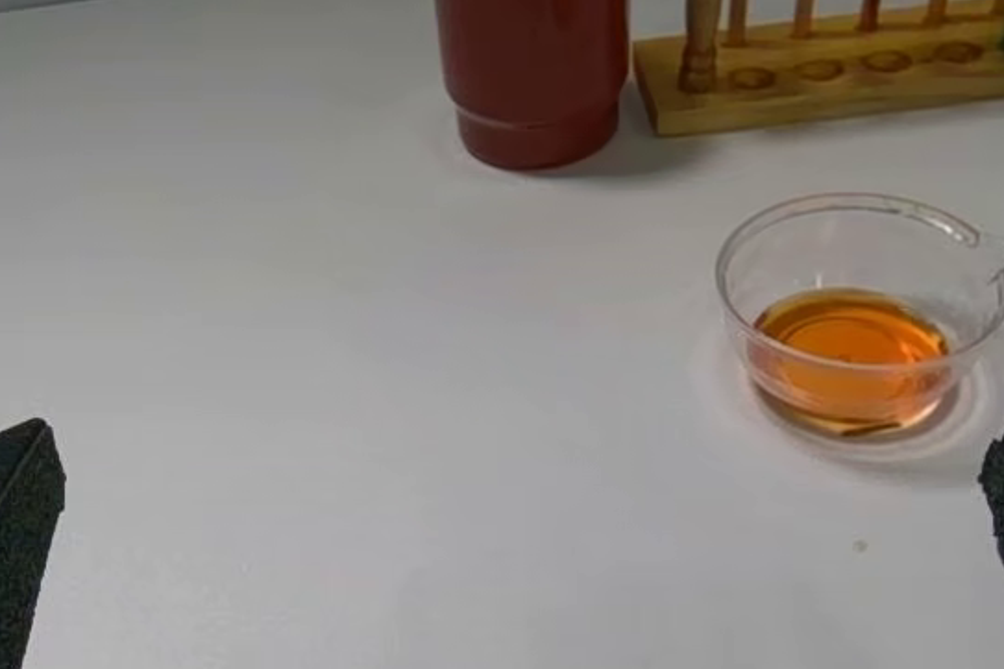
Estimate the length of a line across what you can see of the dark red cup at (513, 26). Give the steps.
Physical size ≈ 7.5 cm
Edge pixels: (439, 26), (627, 26)
Apparent size = 627 - 439 = 188 px
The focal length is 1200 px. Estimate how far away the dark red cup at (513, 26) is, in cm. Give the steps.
Distance from the camera = focal length * physical size / apparent size = 1200 * 7.5 / 188 = 47.9 cm
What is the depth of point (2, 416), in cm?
42.9
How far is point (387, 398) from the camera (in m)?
0.41
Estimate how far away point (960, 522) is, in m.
0.35
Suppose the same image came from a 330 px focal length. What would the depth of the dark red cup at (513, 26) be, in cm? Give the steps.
Distance from the camera = focal length * physical size / apparent size = 330 * 7.5 / 188 = 13.2 cm
